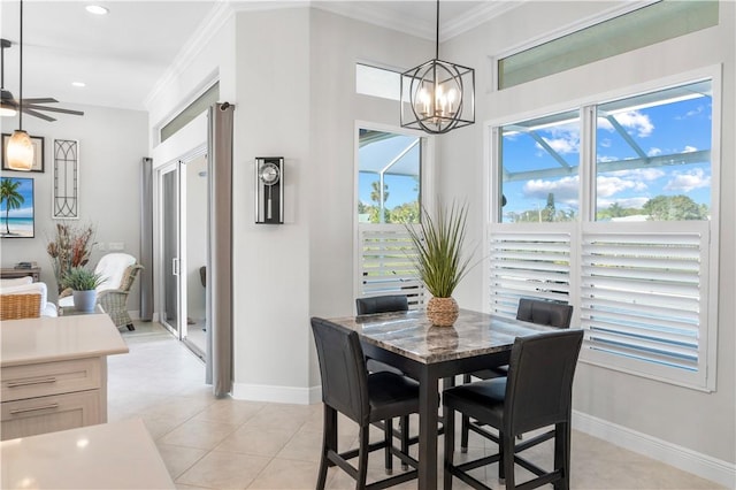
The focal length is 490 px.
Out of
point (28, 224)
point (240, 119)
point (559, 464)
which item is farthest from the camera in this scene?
point (28, 224)

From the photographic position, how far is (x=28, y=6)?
4141mm

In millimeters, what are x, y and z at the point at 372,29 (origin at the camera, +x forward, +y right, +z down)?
(4297, 35, -1885)

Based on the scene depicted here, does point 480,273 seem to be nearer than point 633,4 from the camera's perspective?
No

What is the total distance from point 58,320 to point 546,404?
2.76 m

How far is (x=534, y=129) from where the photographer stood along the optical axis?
156 inches

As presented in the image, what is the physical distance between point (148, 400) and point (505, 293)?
3.10 m

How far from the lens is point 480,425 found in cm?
341

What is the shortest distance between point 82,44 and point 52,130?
8.39ft

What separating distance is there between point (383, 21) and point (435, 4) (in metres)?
0.48

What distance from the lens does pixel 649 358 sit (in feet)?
10.3

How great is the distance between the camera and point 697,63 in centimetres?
288

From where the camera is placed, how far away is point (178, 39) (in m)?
4.87

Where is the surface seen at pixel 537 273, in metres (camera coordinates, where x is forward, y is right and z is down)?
(3.84, 1.33, 0.22)

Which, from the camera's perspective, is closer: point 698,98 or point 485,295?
point 698,98

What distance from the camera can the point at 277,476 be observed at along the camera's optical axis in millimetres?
2838

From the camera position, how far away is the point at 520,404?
229 cm

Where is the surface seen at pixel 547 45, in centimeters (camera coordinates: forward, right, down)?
(382, 140, -155)

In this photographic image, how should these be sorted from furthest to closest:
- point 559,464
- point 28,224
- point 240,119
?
point 28,224
point 240,119
point 559,464

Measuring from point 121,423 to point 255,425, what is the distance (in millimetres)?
2374

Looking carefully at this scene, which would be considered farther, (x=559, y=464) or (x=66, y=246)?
(x=66, y=246)

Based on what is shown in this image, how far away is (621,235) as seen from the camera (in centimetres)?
328

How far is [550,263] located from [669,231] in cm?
89
